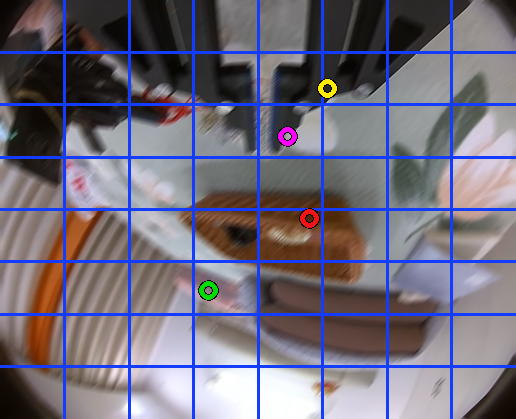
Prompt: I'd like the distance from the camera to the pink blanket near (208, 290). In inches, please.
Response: approx. 52.4 in

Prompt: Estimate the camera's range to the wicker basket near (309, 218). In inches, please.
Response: approx. 8.3 in

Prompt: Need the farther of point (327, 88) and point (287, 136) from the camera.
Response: point (287, 136)

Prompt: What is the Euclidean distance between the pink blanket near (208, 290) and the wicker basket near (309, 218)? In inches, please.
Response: approx. 54.2 in

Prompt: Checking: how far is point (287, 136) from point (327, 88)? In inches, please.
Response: approx. 5.1 in

